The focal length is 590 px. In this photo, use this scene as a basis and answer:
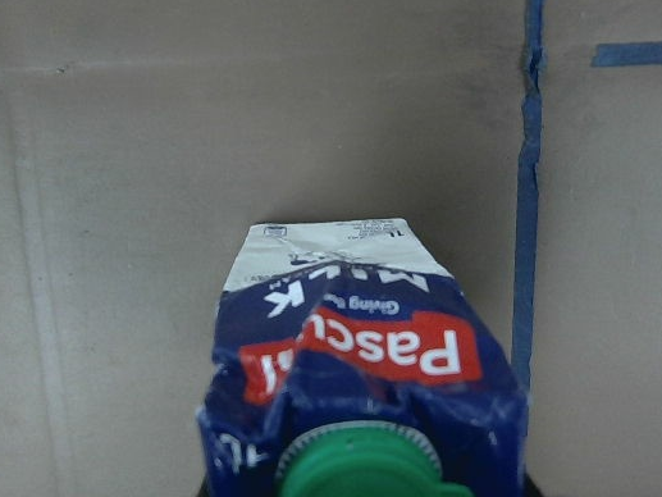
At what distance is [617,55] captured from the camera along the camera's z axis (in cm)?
27.3

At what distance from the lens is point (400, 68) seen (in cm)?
27.1

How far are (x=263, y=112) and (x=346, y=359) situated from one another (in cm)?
17.3

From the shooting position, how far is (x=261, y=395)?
121 millimetres

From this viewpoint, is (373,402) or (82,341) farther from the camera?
(82,341)

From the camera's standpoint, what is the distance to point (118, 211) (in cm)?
28.0

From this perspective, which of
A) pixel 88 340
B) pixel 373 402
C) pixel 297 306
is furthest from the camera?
pixel 88 340

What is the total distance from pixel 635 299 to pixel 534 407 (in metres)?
0.073

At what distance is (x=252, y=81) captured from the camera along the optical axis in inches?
10.64

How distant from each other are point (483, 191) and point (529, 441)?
13.2cm

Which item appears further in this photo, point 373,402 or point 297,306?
point 297,306

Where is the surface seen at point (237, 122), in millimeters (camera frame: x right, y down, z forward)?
(-43, -58, 274)

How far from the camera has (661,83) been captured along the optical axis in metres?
0.276

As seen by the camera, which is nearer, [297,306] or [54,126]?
[297,306]

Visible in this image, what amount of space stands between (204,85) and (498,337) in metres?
0.186

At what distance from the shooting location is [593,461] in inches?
12.25

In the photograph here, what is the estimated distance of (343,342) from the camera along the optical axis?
132mm

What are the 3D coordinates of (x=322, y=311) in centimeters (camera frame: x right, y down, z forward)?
(-0.2, 1.5, 14.2)

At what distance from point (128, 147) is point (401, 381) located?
20.1cm

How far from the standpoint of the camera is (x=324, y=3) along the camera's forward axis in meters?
0.265

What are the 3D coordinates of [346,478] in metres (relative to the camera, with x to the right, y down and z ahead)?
(0.003, 0.042, 0.108)

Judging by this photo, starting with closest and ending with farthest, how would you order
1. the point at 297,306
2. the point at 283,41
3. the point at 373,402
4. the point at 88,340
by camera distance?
1. the point at 373,402
2. the point at 297,306
3. the point at 283,41
4. the point at 88,340

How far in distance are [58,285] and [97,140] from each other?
7.3 cm
